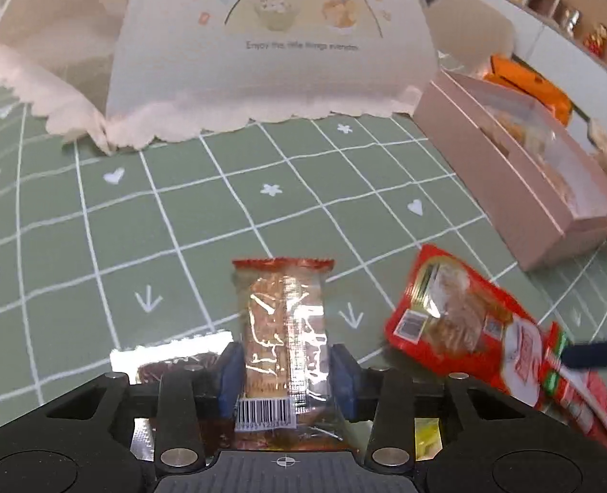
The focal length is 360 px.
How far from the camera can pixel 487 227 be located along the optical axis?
0.904 feet

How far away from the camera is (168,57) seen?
0.805ft

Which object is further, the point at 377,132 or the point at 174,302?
the point at 377,132

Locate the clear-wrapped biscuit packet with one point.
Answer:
(284,329)

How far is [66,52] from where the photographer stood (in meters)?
0.313

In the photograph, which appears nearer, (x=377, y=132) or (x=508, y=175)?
(x=508, y=175)

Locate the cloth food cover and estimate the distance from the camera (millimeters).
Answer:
[264,45], 278 millimeters

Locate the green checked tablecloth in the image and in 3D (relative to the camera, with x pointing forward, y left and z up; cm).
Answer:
(58,257), at (17.2, 14.0, -0.4)

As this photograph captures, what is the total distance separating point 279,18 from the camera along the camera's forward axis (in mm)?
275

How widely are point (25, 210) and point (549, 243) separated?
1.223ft

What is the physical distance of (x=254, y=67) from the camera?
0.281m

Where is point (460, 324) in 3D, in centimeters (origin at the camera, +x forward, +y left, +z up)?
(18.7, -9.0, -4.3)

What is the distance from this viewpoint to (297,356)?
142 mm

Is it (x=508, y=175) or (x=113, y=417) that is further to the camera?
(x=508, y=175)

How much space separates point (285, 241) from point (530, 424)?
0.567 feet

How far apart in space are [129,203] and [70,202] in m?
0.042

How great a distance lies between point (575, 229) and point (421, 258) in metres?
0.136

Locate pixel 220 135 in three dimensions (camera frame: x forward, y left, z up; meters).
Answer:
(0.266, 0.063, 0.087)

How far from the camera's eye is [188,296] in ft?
0.587

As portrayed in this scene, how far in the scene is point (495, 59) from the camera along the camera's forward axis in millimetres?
407
